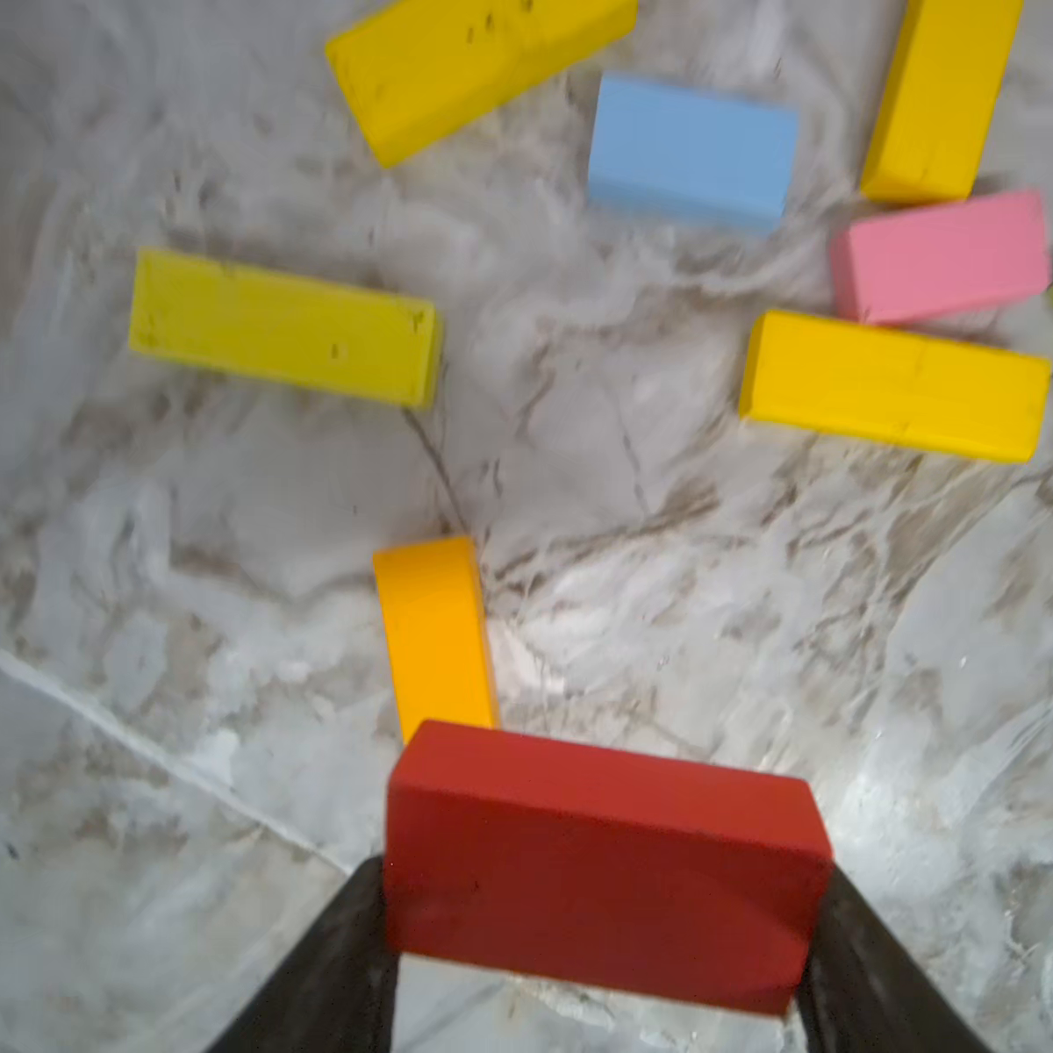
What is the real-world size of the long yellow wooden bar seen at (891, 384) at its longest?
around 0.096 meters
Distance of the light-blue block seen at (694, 148) from the lens?
Somewhere near 0.181 meters.
need distance the light-blue block seen at (694, 148) to the long amber wooden bar seen at (434, 628)
About 0.161 meters, straight-line.
Looking at this picture, how long is the light-blue block seen at (694, 148)?
Somewhere around 0.062 meters.
What does the pink block seen at (941, 257) measure lengthwise?
I make the pink block seen at (941, 257) about 0.066 meters.
